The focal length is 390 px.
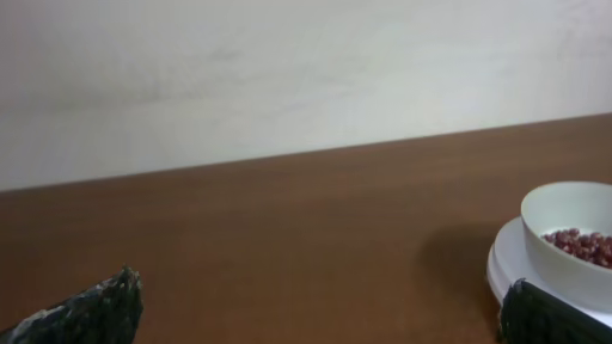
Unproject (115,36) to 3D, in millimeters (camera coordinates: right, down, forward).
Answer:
(-264, -188, 547)

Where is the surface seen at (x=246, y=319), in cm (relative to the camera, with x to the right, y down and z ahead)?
(-5.2, 13.0, 34.9)

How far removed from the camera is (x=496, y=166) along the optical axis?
542 millimetres

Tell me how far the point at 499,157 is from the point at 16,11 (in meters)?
0.70

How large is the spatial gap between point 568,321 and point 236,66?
561mm

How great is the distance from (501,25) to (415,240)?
39.3 centimetres

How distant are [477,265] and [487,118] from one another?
1.189 ft

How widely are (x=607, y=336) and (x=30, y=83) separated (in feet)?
2.24

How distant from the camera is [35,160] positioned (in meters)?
0.61

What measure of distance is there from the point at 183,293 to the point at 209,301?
0.03 m

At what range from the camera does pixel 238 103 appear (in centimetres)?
60.3

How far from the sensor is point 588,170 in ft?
1.67

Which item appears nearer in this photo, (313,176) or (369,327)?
(369,327)

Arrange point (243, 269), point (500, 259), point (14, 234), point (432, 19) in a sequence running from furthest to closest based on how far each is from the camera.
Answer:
point (432, 19) → point (14, 234) → point (243, 269) → point (500, 259)

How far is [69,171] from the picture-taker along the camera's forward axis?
62.6 cm

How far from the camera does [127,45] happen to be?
21.79 inches

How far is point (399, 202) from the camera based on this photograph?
1.598 feet

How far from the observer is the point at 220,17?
548 mm

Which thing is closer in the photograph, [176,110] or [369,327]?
[369,327]

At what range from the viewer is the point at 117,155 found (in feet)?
2.04

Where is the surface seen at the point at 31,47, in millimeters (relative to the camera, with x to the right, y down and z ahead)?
(-374, -171, 544)

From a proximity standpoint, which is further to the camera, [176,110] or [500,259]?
[176,110]

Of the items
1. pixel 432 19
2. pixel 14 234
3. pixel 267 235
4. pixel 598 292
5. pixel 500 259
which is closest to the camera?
pixel 598 292
